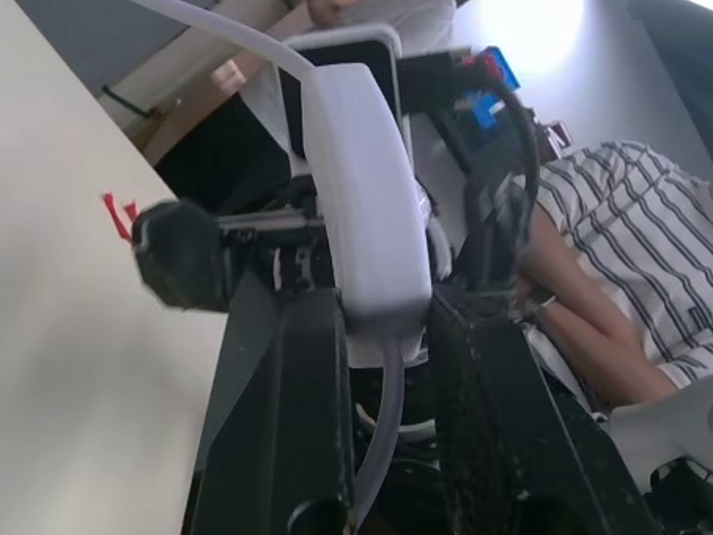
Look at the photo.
(1) How far does the camera sit from pixel [616, 335]?
Solution: 929 mm
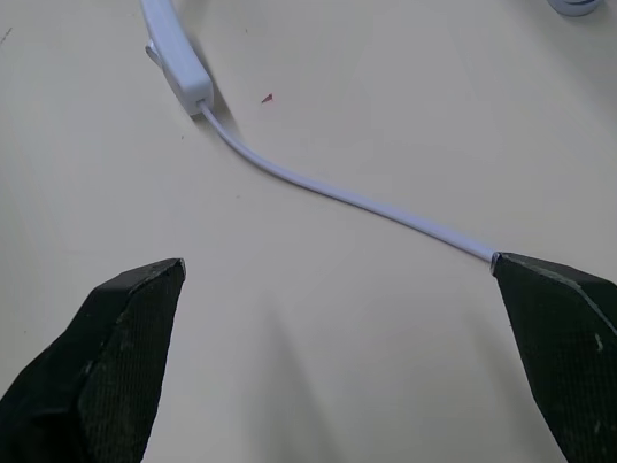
(2) How far does the camera sit from pixel [176, 48]?
Solution: 203 mm
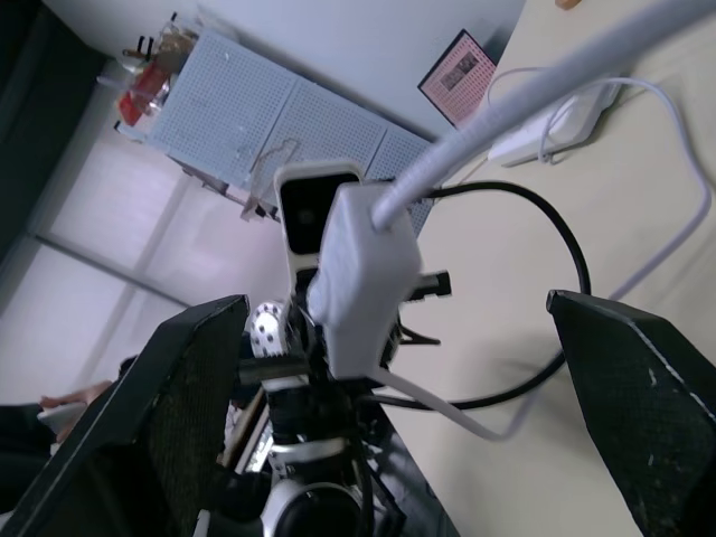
(3) How far does the camera sit from pixel [345, 436]?
Solution: 285 mm
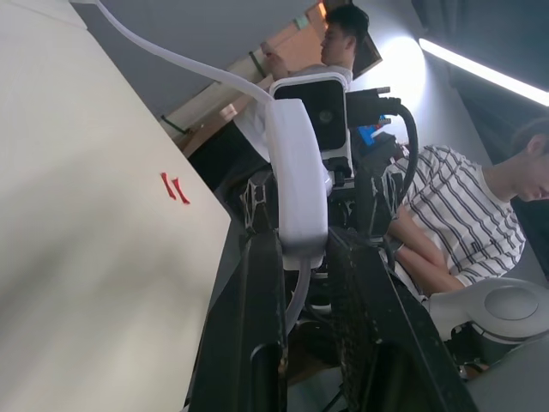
(4) How far does the camera sit from pixel [175, 209]?
Solution: 475 mm
